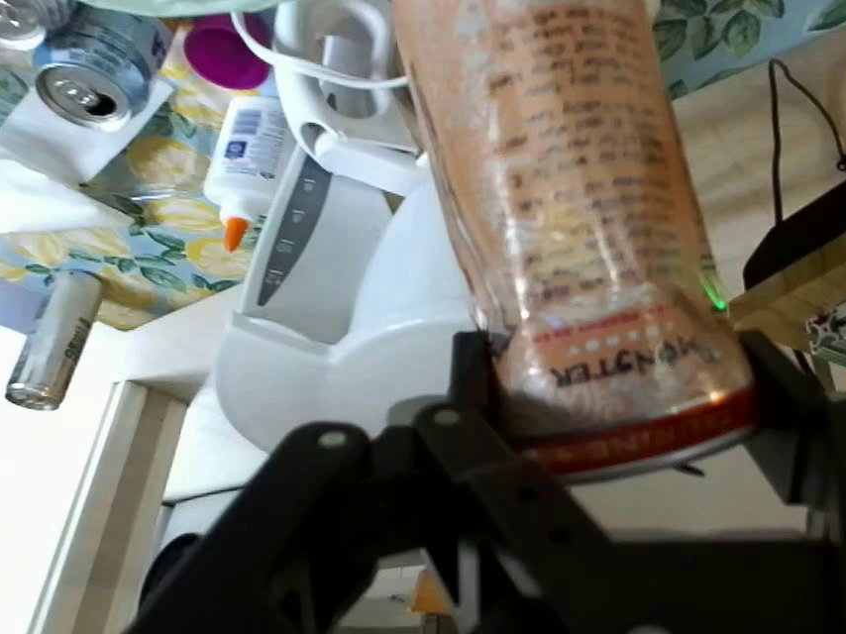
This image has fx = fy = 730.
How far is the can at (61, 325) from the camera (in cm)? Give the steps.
Actual size ≈ 15.5 cm
Endpoints: (29, 407), (82, 272)
Apparent size = √((82 - 29)² + (407 - 272)²) = 145 px
Distance = focal length × actual size / apparent size = 730 × 15.5 / 145 = 78.0 cm
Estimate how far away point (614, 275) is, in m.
0.138
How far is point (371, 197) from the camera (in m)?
0.381
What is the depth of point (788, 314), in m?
0.722
